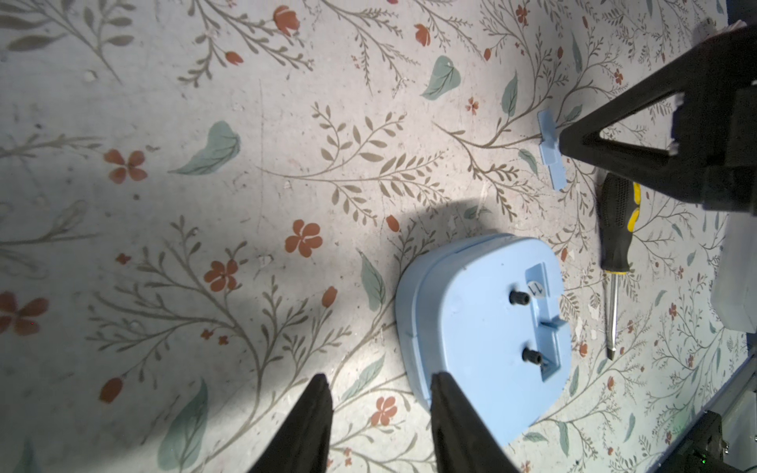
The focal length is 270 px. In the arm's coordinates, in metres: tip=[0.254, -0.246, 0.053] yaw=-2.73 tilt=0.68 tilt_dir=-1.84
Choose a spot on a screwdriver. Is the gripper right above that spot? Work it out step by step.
Screwdriver: pixel (621, 192)
Spot straight below the gripper: (341, 350)
Offset right in the image ≈ 0.227 m
Offset up in the image ≈ 0.088 m
Image right, in the arm's axes = (cos(yaw), sin(yaw)) = (cos(-2.73), sin(-2.73)) = (-0.916, -0.400)
Image up, in the arm's axes = (-sin(yaw), cos(yaw)) = (0.400, -0.916)
Move = offset right × image right + offset up × image up = 0.227 × (-0.916, -0.400) + 0.088 × (0.400, -0.916) = (-0.173, -0.171) m
Goal = tip + move = (0.254, -0.246) + (-0.173, -0.171) = (0.081, -0.417) m
Length of the move = √((-0.173)² + (-0.171)²) = 0.243 m
Lined up (within 0.02 m)? 0.243 ≥ 0.02, so no
